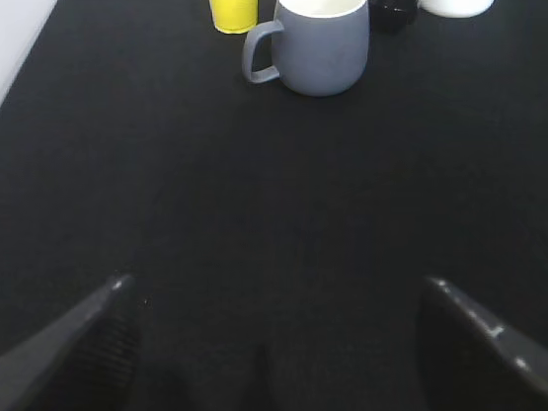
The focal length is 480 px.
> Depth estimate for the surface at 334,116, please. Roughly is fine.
0.42 m
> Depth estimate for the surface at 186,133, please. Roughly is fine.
0.41 m
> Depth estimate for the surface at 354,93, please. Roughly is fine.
0.44 m
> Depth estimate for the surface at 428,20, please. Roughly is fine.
0.52 m
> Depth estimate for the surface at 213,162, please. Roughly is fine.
0.39 m
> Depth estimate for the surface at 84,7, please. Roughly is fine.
0.55 m
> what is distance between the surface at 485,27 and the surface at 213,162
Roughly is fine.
0.33 m
